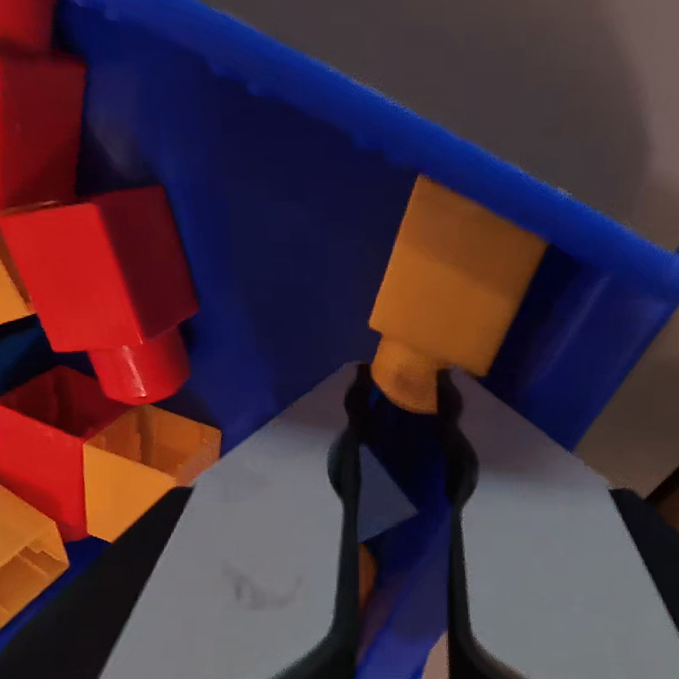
From where the camera stands, is the spot at [102, 146] or the spot at [466, 667] closer? -> The spot at [466, 667]
If you measured from the camera, how much farther would the spot at [50, 543] be than the spot at [390, 206]? -> 4.5 cm
Which one is more in the foreground, the spot at [342, 552] or the spot at [463, 122]? -> The spot at [342, 552]
